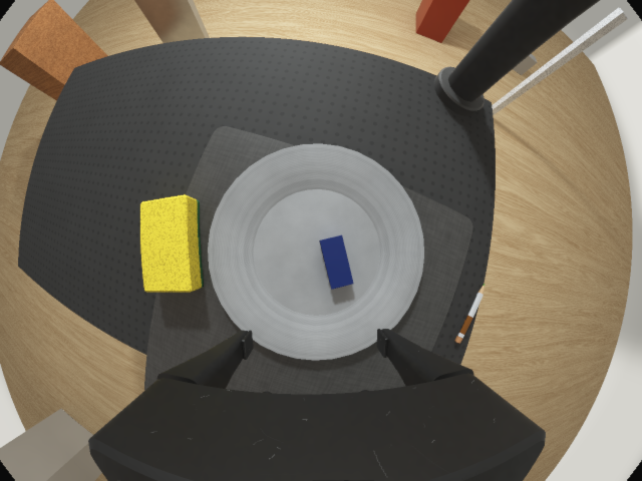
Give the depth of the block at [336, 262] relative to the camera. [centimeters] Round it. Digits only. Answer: 27
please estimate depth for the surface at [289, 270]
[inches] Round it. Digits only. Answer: 11
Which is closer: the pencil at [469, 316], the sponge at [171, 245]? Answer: sponge
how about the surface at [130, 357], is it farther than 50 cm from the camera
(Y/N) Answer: Y
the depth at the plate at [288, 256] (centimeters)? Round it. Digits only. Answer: 28
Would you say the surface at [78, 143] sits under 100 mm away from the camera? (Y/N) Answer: N
